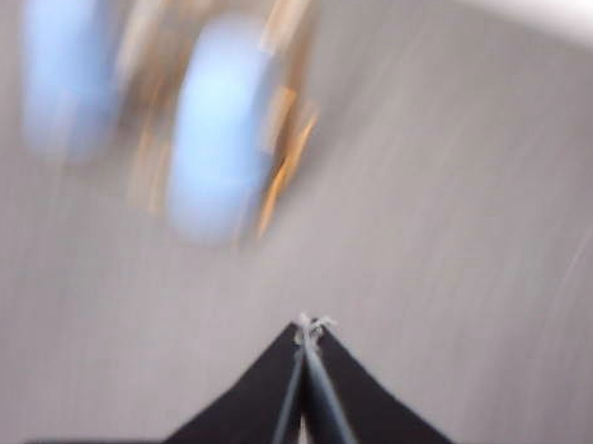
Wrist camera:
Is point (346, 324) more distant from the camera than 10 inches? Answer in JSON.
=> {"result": true}
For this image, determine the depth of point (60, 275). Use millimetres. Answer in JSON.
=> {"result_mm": 492}
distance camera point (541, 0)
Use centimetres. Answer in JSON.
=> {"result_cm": 77.2}
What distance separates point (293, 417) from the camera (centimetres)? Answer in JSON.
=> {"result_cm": 11.1}
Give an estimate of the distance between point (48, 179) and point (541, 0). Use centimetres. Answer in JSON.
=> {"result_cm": 66.0}
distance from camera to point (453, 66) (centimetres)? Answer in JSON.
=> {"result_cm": 72.8}
